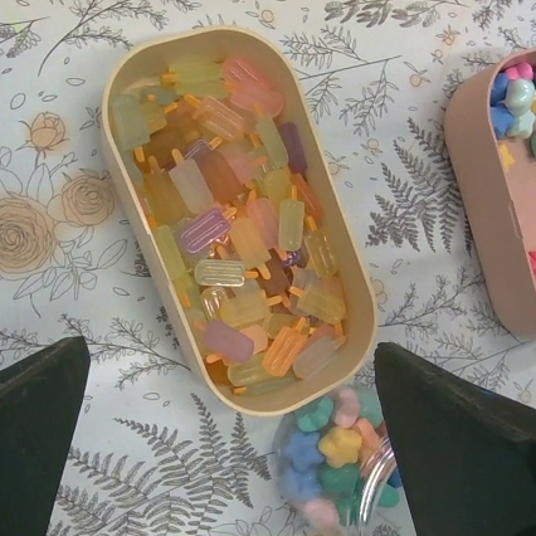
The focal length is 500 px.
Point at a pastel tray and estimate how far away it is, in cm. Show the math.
Location: (214, 43)
Edges: (172, 36), (301, 404)
Apparent size = sqrt((301 - 172)^2 + (404 - 36)^2) = 390 px
True size ≈ 19.0 cm
Distance = focal length * true size / apparent size = 500 * 19.0 / 390 = 24.4 cm
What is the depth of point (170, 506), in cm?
27.4
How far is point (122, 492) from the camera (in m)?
0.265
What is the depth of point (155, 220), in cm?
25.3
